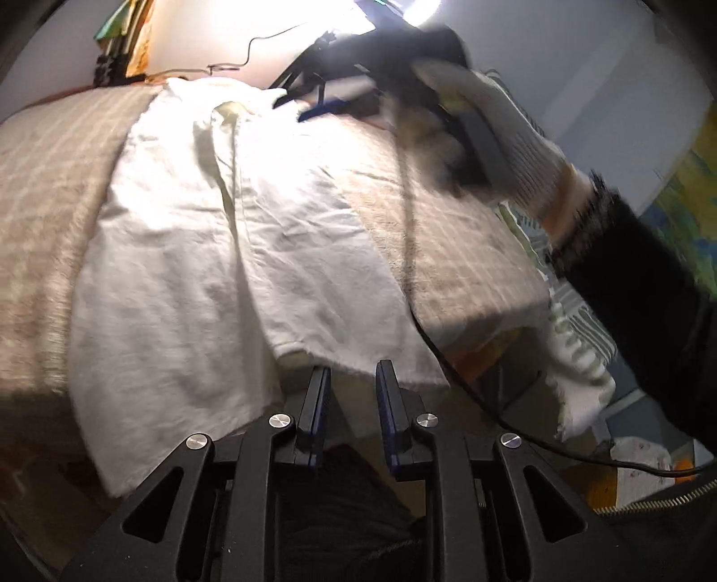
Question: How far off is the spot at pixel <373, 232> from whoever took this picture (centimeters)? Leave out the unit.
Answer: 28.1

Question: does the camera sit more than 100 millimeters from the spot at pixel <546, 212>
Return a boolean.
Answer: true

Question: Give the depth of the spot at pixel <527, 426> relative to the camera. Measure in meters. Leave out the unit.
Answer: 0.848

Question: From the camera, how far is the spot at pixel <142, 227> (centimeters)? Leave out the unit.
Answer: 13.7

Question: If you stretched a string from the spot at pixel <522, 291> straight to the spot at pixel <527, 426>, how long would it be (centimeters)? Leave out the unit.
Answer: 76.1

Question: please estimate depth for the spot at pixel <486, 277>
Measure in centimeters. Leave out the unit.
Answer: 38.3

